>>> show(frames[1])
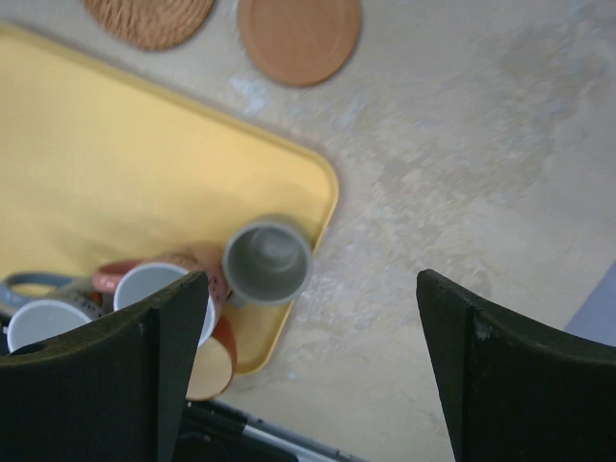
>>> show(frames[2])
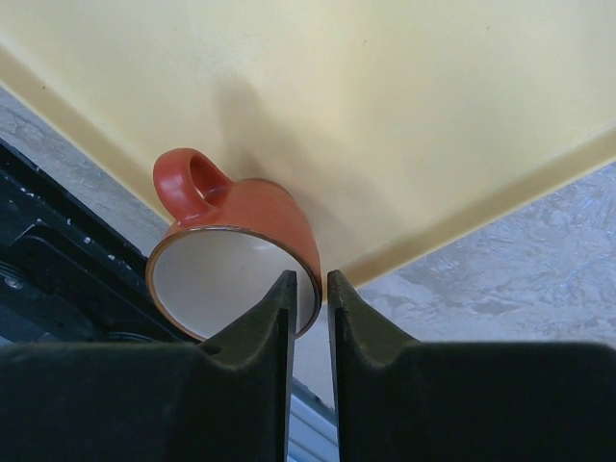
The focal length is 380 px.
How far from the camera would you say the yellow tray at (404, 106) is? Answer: 0.15 metres.
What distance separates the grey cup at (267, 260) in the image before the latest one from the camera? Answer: 0.33 metres.
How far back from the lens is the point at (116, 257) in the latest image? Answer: 0.21 metres.
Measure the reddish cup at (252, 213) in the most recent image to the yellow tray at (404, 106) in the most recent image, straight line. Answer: 0.07 metres.
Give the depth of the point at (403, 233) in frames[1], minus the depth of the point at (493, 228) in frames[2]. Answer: 0.15 metres.
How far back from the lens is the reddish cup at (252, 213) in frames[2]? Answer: 0.13 metres.
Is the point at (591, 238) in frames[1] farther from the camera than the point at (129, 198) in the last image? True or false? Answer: True.
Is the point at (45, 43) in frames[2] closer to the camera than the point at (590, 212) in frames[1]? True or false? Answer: True.
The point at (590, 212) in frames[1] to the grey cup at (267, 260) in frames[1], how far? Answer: 0.28 metres.
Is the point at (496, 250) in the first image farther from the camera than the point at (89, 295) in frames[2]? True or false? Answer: True.
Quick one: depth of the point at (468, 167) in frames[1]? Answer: 0.31 metres.
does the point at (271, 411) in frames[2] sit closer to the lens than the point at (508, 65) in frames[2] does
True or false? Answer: True.
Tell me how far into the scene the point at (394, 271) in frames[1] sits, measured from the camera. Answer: 0.34 metres.
